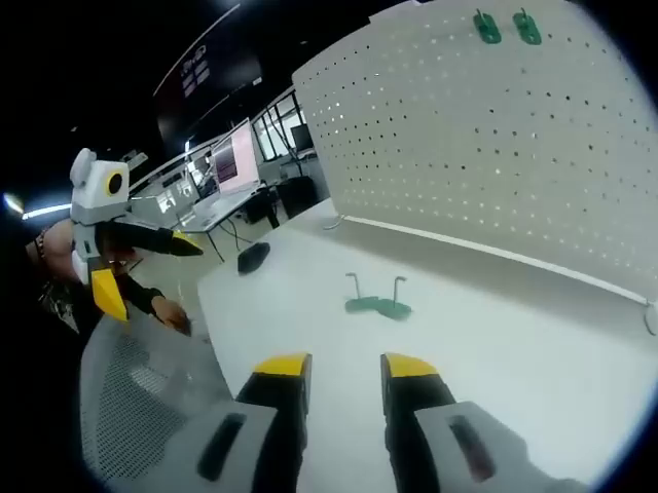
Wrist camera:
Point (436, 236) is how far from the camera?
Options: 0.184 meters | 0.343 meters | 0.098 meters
0.343 meters

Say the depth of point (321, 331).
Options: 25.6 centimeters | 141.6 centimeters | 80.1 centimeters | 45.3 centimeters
25.6 centimeters

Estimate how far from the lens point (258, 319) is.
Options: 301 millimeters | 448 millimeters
301 millimeters

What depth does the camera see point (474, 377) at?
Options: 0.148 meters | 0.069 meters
0.148 meters

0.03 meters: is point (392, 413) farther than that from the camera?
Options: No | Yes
Yes

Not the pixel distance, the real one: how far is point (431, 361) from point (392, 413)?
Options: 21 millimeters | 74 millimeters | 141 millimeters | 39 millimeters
141 millimeters

